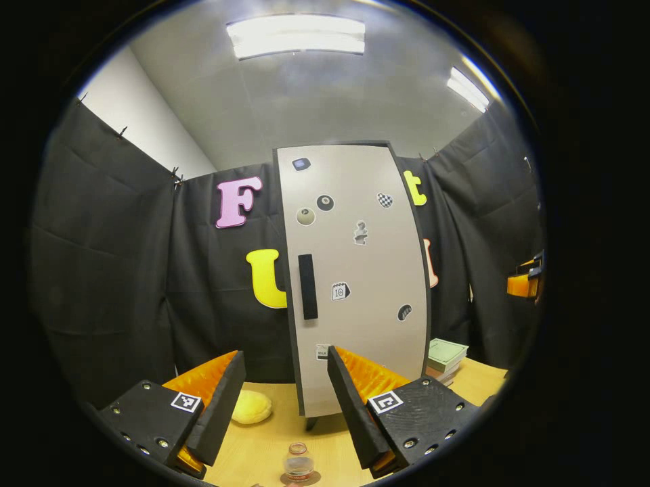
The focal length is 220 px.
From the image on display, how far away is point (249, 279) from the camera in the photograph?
97.1cm

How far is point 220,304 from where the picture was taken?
3.052ft

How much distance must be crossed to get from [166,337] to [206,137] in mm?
3197

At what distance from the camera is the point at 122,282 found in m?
0.674

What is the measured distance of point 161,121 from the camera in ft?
5.432

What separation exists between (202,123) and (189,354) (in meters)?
3.253

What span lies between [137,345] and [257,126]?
320.3cm

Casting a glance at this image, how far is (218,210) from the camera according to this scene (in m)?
1.125

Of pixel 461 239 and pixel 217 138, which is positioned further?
pixel 217 138

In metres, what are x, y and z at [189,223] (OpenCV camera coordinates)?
(-0.820, -0.145, 1.118)

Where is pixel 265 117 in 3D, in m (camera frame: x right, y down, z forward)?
(-0.735, -2.016, 2.433)

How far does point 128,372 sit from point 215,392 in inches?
42.48

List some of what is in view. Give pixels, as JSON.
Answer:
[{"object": "bottle", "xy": [298, 462]}, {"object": "cabinet door", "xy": [358, 277]}]

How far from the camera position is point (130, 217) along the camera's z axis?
813mm

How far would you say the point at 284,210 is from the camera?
57.8cm

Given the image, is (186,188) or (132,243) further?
(186,188)

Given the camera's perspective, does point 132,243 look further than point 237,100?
No

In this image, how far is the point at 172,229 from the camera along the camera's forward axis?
1111 millimetres
